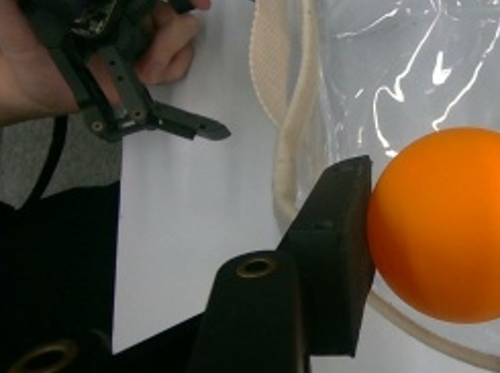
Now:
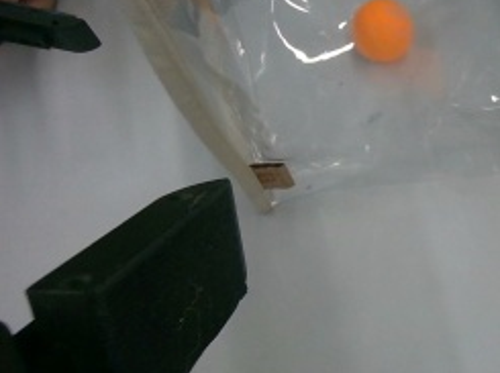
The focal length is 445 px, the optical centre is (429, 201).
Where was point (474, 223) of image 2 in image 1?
out of view
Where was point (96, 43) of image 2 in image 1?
[228, 134]
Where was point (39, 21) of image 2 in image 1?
[190, 124]
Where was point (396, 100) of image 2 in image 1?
hidden
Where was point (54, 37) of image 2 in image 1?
[197, 132]
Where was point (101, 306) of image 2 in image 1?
on the gripper
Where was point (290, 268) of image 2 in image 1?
hidden
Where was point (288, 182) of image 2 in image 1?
hidden
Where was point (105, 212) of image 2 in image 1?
[209, 260]
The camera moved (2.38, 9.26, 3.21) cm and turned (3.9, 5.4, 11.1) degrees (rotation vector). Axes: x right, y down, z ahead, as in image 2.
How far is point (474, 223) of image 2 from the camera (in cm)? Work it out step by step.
Match in image 1: out of view, so can't triangulate
Estimated depth ≈ 28.4 cm
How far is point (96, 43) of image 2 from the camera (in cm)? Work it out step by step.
Match in image 1: (228, 134)
Lens distortion: small
Corrected for the turn = (228, 134) rotated by (-3.9, -5.4, -11.1) degrees = (170, 208)
Shift in y = 208 - 43 = 165 px
Pixels from centre = 208 - 201 = 7 px
Depth = (focal length · move down - pixels from centre · move ahead) / shift = (445 · 9.26 - 7 · 3.21) / 165 = (4120.7 - 22.47) / 165 = 4098.23 / 165 = 24.8 cm
